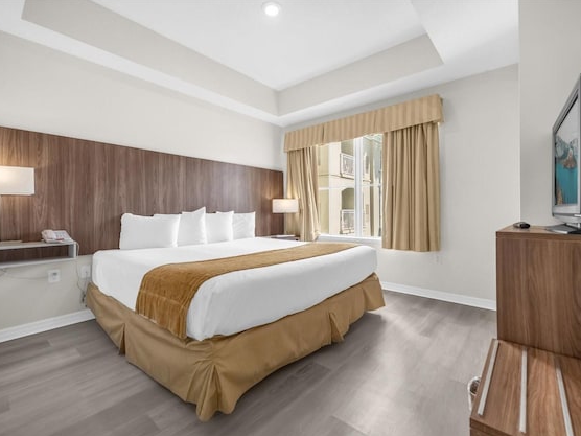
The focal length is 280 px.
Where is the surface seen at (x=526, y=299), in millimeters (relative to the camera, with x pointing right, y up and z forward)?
(835, -289, 1015)

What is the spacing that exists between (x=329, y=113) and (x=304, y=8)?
1.81m

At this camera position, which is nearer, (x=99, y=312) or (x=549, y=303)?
(x=549, y=303)

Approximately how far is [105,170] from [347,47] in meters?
3.00

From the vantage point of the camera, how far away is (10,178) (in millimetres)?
2225

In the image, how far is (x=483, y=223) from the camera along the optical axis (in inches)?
125

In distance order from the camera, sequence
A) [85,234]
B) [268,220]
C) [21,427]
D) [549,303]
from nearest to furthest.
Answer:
1. [549,303]
2. [21,427]
3. [85,234]
4. [268,220]

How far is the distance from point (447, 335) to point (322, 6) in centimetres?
314

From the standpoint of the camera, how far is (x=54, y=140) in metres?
2.64

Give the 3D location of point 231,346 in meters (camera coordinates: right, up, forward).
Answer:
(-0.32, -0.70, 1.53)

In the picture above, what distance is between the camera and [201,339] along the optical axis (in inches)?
58.4

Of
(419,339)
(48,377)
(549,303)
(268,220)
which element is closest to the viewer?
(549,303)

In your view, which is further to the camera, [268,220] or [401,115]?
[268,220]

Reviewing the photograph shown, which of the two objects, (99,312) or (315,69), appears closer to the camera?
(99,312)

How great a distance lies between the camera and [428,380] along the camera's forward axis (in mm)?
1807

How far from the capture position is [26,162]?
8.15ft

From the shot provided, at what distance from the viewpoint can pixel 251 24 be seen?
9.48 feet

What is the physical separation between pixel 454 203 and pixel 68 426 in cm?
382

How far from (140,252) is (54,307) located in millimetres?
962

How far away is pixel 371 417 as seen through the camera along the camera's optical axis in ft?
4.87

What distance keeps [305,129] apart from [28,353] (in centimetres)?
416

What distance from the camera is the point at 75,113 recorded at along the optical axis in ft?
9.17

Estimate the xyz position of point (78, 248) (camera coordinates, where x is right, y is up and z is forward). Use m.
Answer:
(-2.07, -0.30, 2.75)
